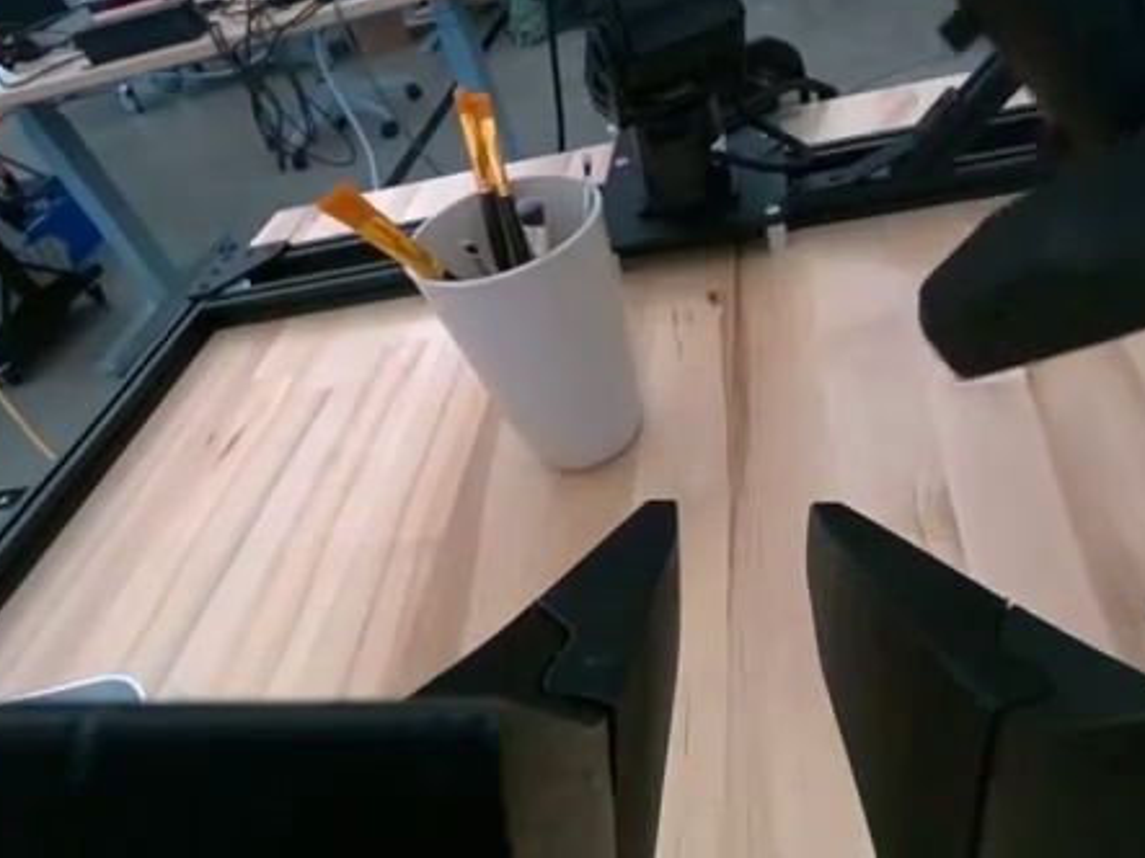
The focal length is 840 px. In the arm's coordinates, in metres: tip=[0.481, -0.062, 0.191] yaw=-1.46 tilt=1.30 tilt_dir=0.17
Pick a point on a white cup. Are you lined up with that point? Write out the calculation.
White cup: pixel (536, 316)
Where the gripper would land, going straight down: below the picture
Gap right in the picture ≈ -0.083 m
Gap up in the picture ≈ 0.214 m
Picture right, in the arm's axes = (cos(yaw), sin(yaw)) = (cos(-1.46), sin(-1.46)) = (0.111, -0.994)
Picture up, in the arm's axes = (-sin(yaw), cos(yaw)) = (0.994, 0.111)
Move = gap right × picture right + gap up × picture up = -0.083 × (0.111, -0.994) + 0.214 × (0.994, 0.111) = (0.204, 0.106) m
Target = tip + move = (0.481, -0.062) + (0.204, 0.106) = (0.685, 0.044) m
Length of the move = √(0.204² + 0.106²) = 0.230 m
Lined up (within 0.02 m)? 0.230 ≥ 0.02, so no
